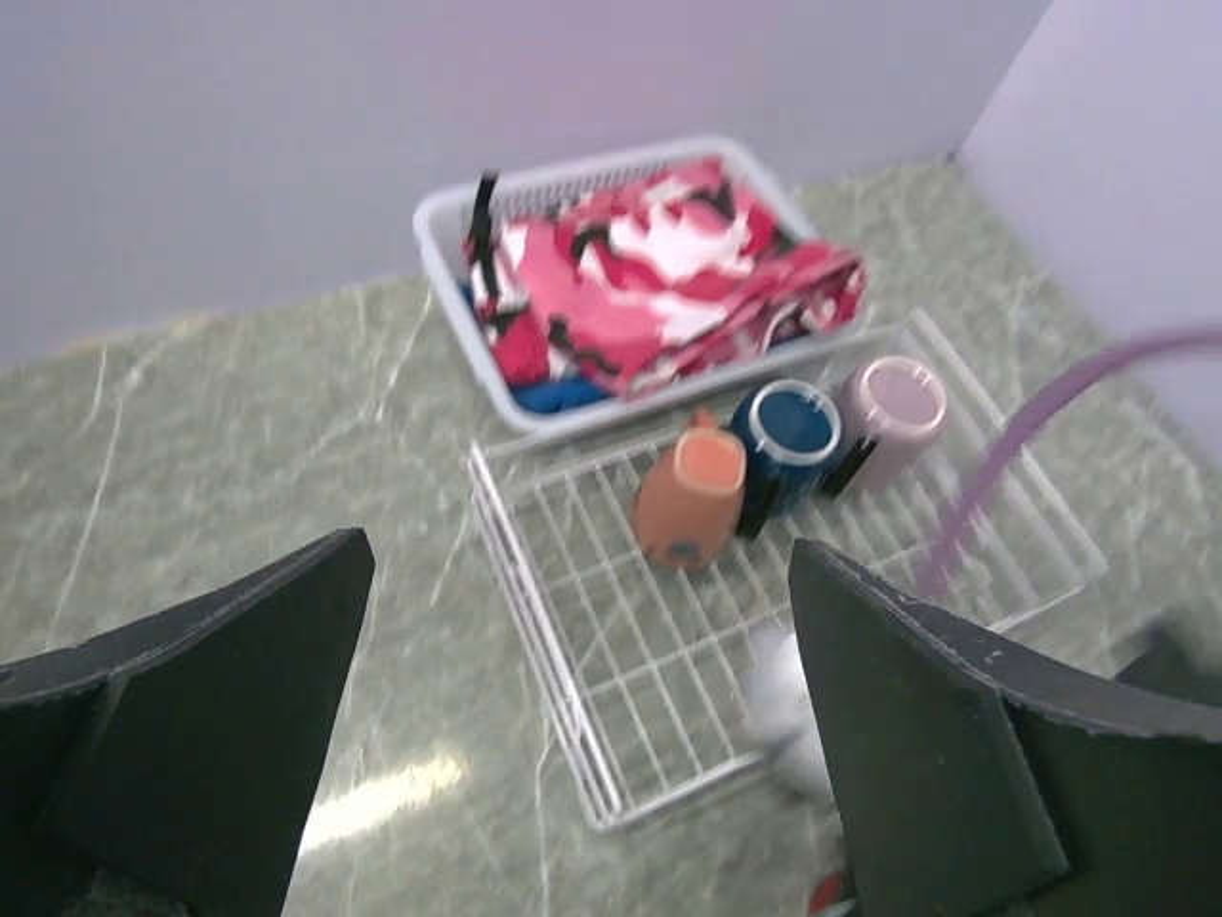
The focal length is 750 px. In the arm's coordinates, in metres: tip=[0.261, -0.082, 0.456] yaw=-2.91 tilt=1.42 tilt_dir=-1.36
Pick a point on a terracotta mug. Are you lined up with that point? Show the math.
Terracotta mug: at (690, 497)
Spot straight below the gripper: (518, 804)
Error right in the image ≈ 0.100 m
Error up in the image ≈ 0.183 m
Image right, in the arm's axes = (cos(yaw), sin(yaw)) = (cos(-2.91), sin(-2.91)) = (-0.973, -0.230)
Image up, in the arm's axes = (-sin(yaw), cos(yaw)) = (0.230, -0.973)
Move = error right × image right + error up × image up = 0.100 × (-0.973, -0.230) + 0.183 × (0.230, -0.973) = (-0.055, -0.201) m
New position = tip + move = (0.261, -0.082) + (-0.055, -0.201) = (0.206, -0.283) m
Distance to move = √((-0.055)² + (-0.201)²) = 0.208 m
Lined up (within 0.02 m)? 0.208 ≥ 0.02, so no
